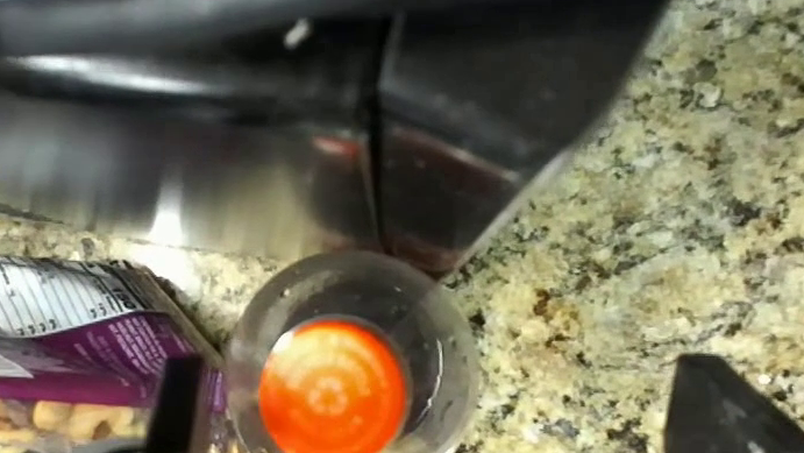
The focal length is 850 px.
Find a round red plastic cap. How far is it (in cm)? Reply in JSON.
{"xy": [331, 389], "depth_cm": 16.9}
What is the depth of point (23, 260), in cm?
34.1
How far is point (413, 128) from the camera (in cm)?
10.4
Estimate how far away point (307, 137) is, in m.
0.111
